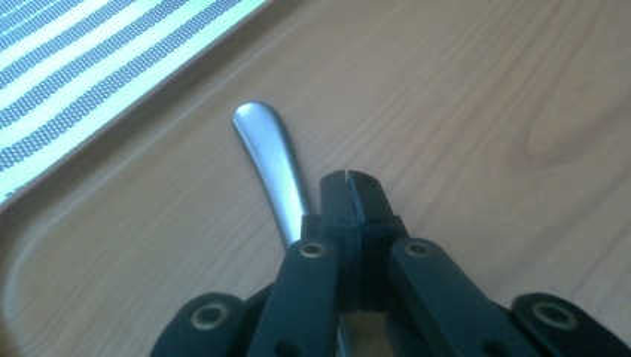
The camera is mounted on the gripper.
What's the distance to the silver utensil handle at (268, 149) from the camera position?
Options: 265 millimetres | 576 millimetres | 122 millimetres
122 millimetres
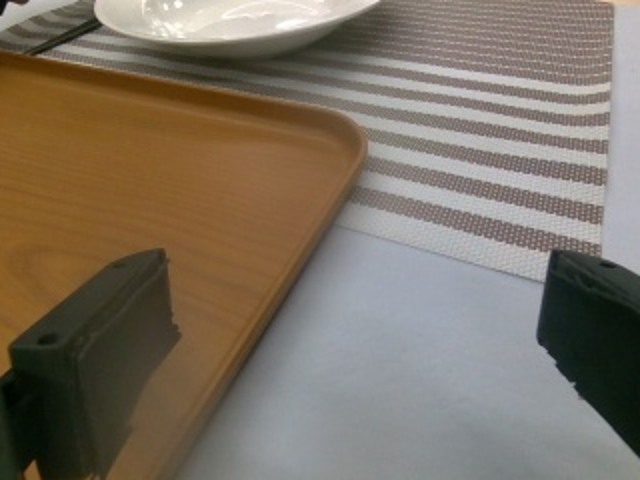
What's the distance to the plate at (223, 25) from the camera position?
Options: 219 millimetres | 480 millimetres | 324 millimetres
324 millimetres
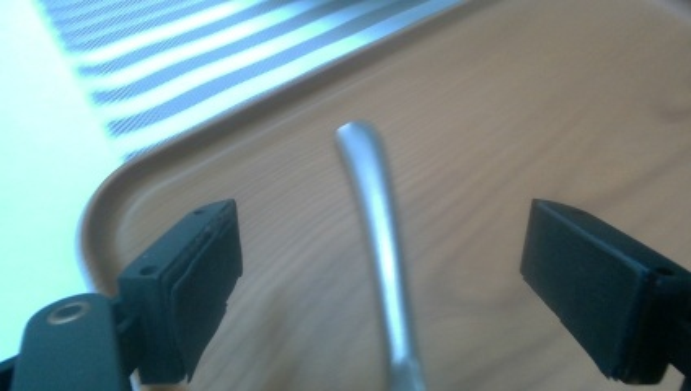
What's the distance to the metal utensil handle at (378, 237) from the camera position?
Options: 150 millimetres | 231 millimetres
150 millimetres
